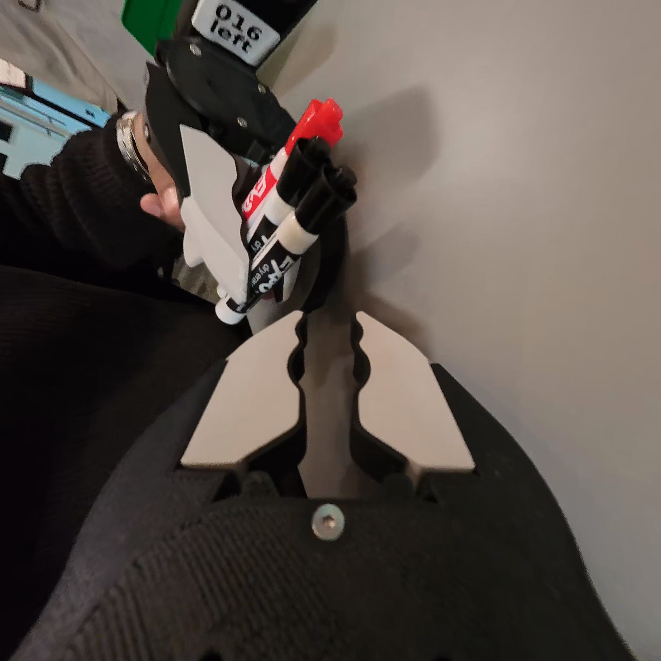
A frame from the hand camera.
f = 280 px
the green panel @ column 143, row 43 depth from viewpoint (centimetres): 25.7
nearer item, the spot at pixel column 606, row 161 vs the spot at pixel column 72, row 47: spot at pixel column 606, row 161
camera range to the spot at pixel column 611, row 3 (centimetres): 10.2
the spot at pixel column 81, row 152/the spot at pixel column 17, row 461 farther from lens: spot at pixel column 81, row 152
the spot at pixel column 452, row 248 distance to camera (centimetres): 13.0
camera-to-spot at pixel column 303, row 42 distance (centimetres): 23.4
